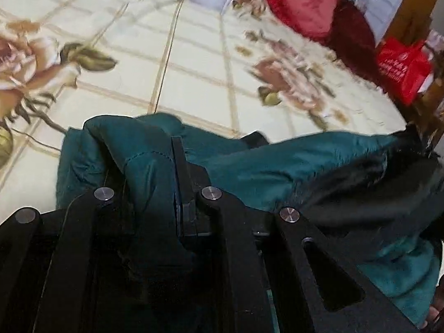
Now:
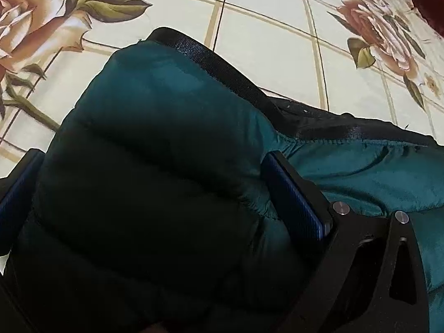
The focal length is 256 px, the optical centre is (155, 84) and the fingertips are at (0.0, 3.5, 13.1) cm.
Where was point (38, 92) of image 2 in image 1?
[51, 110]
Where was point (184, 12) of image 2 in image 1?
[140, 68]
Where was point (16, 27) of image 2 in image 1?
[25, 66]
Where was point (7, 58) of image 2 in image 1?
[23, 87]
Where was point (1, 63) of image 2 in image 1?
[18, 89]
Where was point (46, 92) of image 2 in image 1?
[57, 111]
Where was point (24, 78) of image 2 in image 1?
[41, 100]
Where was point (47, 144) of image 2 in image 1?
[61, 143]
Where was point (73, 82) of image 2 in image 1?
[74, 106]
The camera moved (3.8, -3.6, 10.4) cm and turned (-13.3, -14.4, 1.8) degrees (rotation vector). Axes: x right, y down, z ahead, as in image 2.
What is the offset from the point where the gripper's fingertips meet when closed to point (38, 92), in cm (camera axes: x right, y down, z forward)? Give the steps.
In image 1: (51, 110)
Lens distortion: large, but it has little effect on this depth
Without the rotation = (51, 110) rotated by (13.3, 14.4, -1.8) degrees = (120, 52)
Parallax in x = 120 - 38 = 82 px
Pixels from centre = 120 - 155 = -35 px
Depth = (focal length · move right - pixels from centre · move ahead) / parallax = (256 · 3.8 - (-35) · 10.4) / 82 = (972.8 - (-364)) / 82 = 1336.8 / 82 = 16.3 cm
Right of the camera ≈ -8.0 cm
Down from the camera ≈ 0.5 cm
Offset = (right, down, depth) - fingertips = (-8.0, 0.5, 16.3) - (0.0, 3.5, 13.1) = (-8.0, -3.0, 3.2) cm
Is that point where the fingertips would close? no
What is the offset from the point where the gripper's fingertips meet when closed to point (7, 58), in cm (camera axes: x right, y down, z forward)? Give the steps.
In image 1: (23, 87)
Lens distortion: large, but it has little effect on this depth
Without the rotation = (23, 87) rotated by (13.3, 14.4, -1.8) degrees = (94, 32)
Parallax in x = 94 - 7 = 87 px
Pixels from centre = 94 - 155 = -61 px
Depth = (focal length · move right - pixels from centre · move ahead) / parallax = (256 · 3.8 - (-61) · 10.4) / 87 = (972.8 - (-634.4)) / 87 = 1607.2 / 87 = 18.5 cm
Right of the camera ≈ -12.2 cm
Down from the camera ≈ -2.1 cm
Offset = (right, down, depth) - fingertips = (-12.2, -2.1, 18.5) - (0.0, 3.5, 13.1) = (-12.2, -5.6, 5.4) cm
Is that point where the fingertips would close? no
